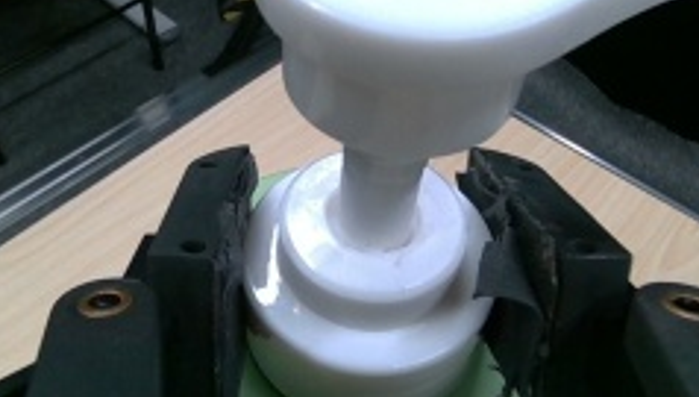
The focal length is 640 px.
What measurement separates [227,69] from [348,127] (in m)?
1.504

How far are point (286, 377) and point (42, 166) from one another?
136.6 centimetres

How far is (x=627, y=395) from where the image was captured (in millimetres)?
76

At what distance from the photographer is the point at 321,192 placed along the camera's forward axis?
8.8cm

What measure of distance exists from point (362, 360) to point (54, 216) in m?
0.436

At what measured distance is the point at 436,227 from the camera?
0.285ft

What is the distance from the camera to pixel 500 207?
3.79 inches

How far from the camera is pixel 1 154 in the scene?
50.65 inches

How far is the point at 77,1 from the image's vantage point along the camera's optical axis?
5.417 ft

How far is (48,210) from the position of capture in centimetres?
123.5

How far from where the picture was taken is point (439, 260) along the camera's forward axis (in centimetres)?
8.4

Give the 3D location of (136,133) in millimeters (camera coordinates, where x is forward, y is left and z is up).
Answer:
(1371, 470, 143)

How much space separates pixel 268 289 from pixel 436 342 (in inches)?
0.91

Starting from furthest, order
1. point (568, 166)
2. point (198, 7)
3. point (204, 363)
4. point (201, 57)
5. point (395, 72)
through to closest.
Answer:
point (198, 7)
point (201, 57)
point (568, 166)
point (204, 363)
point (395, 72)

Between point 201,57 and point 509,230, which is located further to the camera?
point 201,57

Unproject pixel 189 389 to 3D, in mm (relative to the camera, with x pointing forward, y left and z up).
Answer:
(77, 19, -23)

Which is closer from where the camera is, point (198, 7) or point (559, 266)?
point (559, 266)

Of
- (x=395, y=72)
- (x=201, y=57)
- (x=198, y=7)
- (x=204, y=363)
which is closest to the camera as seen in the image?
(x=395, y=72)

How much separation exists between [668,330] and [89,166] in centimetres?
136.9

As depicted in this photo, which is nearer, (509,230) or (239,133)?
(509,230)

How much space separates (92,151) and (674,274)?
3.862 ft

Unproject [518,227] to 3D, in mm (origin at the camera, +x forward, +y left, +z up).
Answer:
(90, -23, -4)

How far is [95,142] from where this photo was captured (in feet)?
4.410
